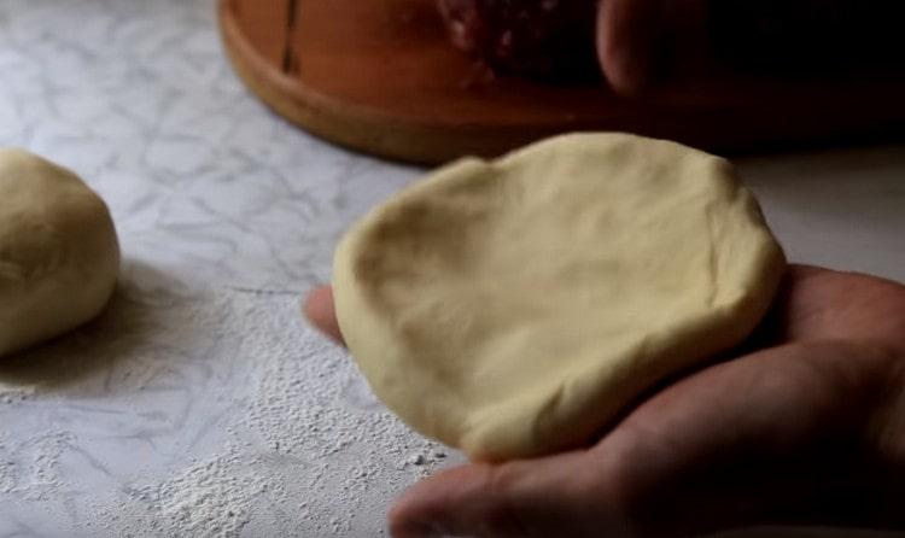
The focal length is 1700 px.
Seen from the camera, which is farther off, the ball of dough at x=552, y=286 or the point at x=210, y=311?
The point at x=210, y=311, it's more distant.
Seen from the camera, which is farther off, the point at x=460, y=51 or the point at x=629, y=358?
The point at x=460, y=51, it's more distant.
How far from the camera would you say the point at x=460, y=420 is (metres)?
I'd say 0.427 metres.
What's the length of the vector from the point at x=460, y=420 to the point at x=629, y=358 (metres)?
I get 0.045 metres.
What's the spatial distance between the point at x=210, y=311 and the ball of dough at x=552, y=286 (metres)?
Best guess: 0.145 metres.
